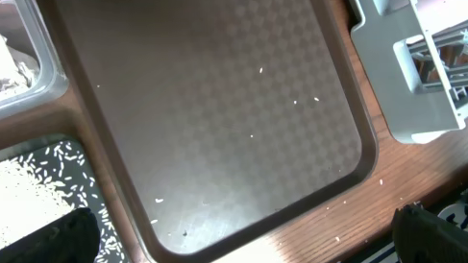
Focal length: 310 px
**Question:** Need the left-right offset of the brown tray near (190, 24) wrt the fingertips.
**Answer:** Something like 5.9 cm to the left.

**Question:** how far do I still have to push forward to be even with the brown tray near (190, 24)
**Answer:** That'd be 28.4 cm.

